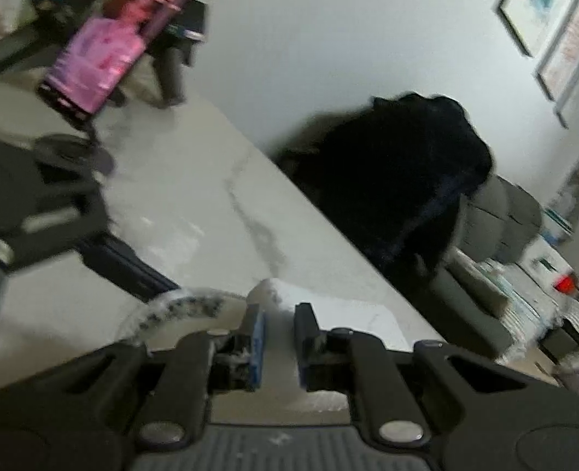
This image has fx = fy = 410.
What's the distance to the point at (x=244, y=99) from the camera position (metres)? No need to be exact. 1.00 m
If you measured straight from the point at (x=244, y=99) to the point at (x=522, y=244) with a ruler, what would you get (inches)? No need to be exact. 76 in
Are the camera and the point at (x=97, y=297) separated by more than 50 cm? no
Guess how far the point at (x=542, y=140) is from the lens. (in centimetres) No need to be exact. 203 cm
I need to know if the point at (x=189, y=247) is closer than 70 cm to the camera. yes
